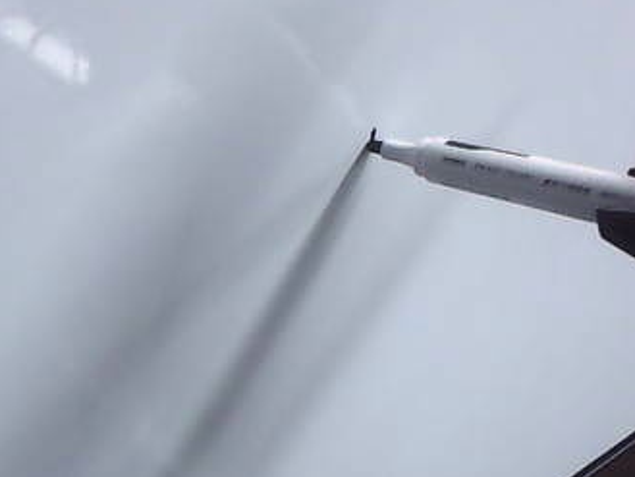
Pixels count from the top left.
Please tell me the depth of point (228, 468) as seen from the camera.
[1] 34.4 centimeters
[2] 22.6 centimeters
[1] 34.4 centimeters
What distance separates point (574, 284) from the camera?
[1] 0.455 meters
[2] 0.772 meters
[1] 0.455 meters
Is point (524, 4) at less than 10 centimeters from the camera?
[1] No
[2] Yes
[1] No
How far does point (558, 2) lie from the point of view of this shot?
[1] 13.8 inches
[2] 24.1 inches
[1] 13.8 inches
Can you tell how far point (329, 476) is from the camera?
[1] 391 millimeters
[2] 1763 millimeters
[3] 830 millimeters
[1] 391 millimeters
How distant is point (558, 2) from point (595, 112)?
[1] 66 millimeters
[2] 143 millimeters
[1] 66 millimeters
